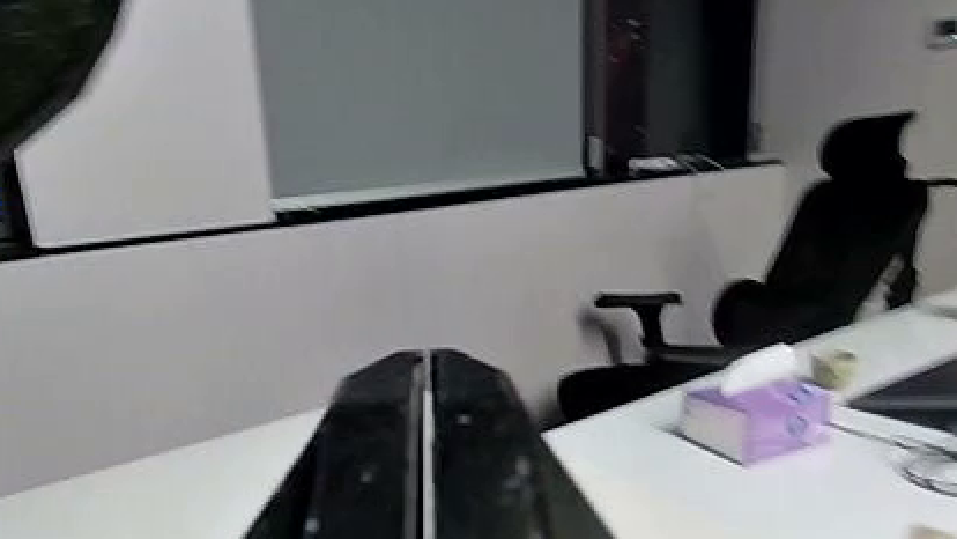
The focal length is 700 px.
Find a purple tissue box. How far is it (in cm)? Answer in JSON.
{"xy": [780, 417], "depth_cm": 70.3}
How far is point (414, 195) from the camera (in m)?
1.670
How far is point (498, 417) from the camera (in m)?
0.075
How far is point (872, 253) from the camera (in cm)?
142.5
